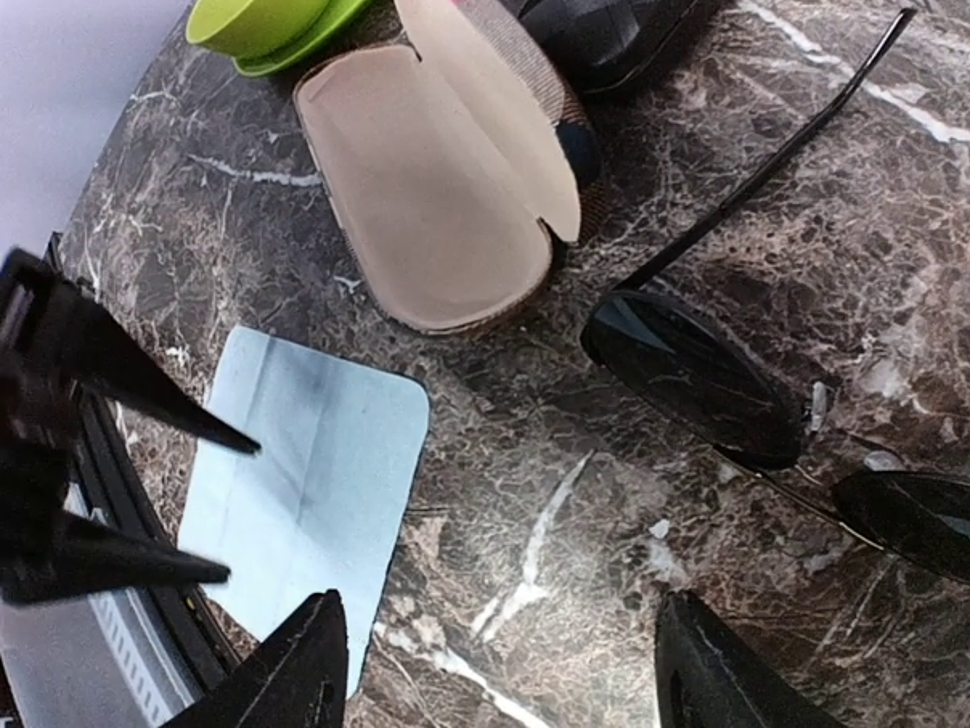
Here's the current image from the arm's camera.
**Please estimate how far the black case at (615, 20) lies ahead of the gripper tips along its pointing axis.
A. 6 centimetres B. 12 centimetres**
B

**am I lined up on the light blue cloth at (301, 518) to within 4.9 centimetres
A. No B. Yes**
A

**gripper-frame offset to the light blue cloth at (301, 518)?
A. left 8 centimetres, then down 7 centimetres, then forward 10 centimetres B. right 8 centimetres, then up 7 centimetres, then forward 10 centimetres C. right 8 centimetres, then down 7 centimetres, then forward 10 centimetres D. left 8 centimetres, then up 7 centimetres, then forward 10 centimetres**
A

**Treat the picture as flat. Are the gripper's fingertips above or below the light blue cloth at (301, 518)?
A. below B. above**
A

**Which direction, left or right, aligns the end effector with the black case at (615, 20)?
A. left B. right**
B

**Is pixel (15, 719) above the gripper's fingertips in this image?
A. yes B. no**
B

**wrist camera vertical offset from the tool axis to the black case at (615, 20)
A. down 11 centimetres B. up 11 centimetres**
B

